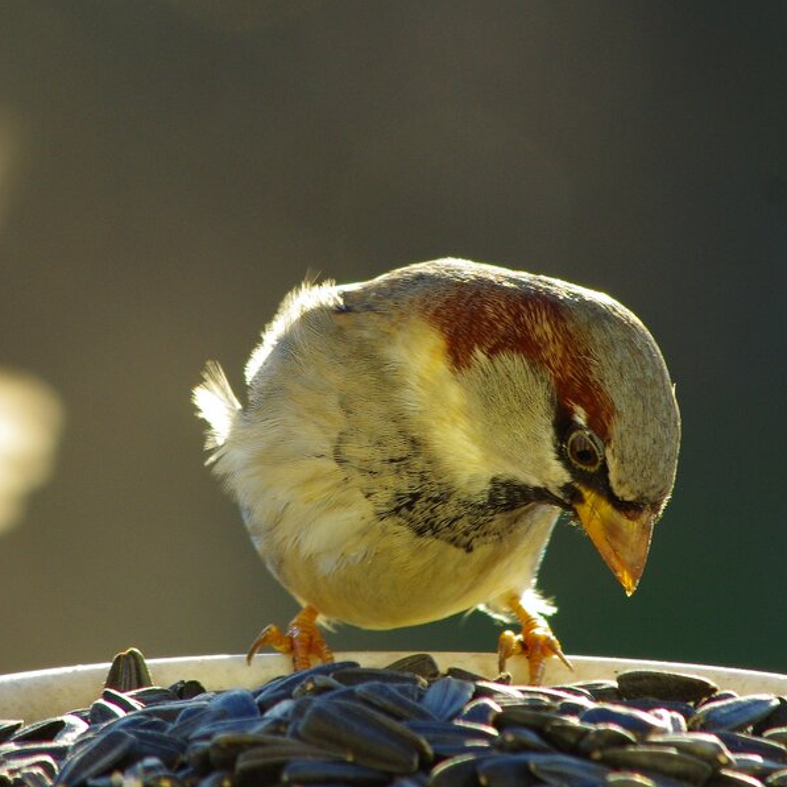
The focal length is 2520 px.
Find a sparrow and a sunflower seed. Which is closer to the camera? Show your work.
Sparrow: at (444, 446), depth ≈ 31.8 cm
Sunflower seed: at (663, 686), depth ≈ 26.7 cm
Depths: 26.7 < 31.8
Closer: sunflower seed
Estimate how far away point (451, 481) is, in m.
0.32
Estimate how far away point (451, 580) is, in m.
0.32
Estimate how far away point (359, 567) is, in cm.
32.3
